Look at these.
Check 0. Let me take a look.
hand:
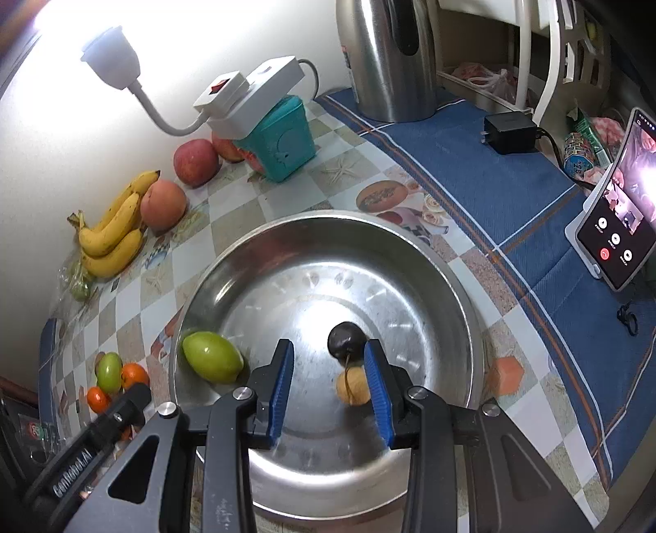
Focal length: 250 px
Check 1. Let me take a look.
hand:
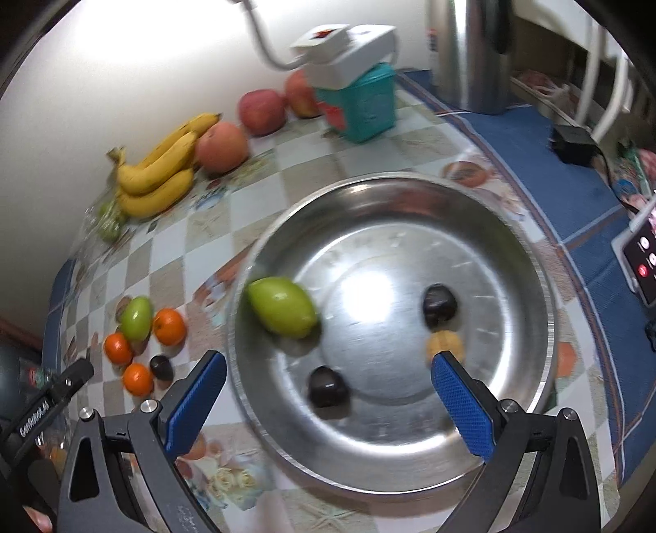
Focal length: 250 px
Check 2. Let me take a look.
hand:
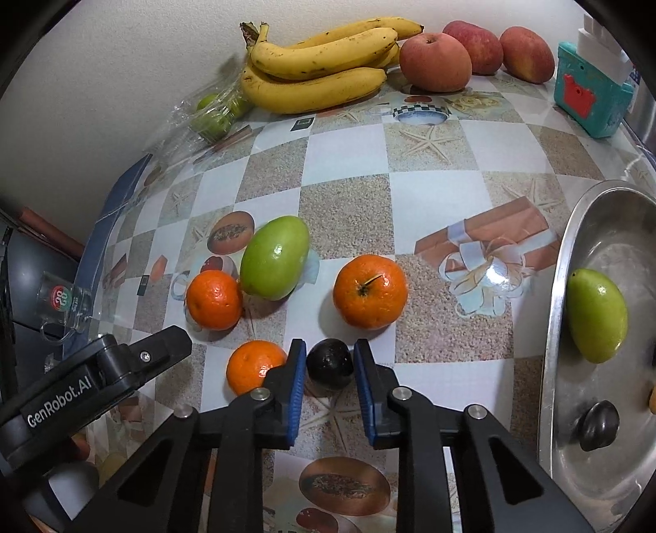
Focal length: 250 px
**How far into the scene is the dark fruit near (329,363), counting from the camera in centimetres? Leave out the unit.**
11.4

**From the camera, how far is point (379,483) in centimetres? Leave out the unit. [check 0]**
12.2

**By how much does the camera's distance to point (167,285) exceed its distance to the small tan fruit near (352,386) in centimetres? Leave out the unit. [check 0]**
11.3

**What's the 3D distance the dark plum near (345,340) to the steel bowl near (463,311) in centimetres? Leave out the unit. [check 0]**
7.9

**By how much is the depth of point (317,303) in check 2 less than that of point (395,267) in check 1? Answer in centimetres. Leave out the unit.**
4.3

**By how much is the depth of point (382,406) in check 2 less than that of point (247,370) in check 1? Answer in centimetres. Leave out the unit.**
9.2

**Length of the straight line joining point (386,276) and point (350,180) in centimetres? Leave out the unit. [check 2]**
9.1

